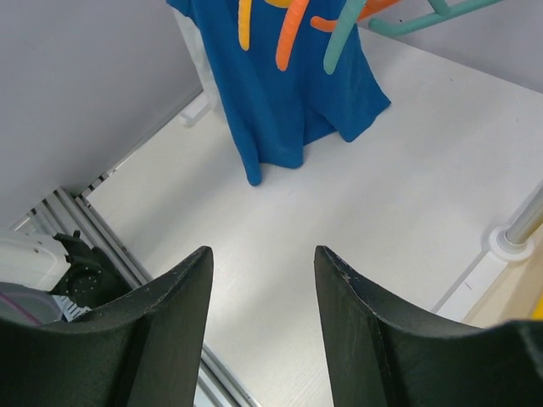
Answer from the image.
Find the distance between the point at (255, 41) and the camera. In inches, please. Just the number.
18.7
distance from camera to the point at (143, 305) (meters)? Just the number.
0.082
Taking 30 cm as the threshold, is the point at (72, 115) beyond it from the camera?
Yes
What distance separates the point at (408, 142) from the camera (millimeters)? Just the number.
600
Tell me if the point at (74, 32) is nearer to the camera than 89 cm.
Yes
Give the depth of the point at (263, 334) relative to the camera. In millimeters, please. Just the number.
505
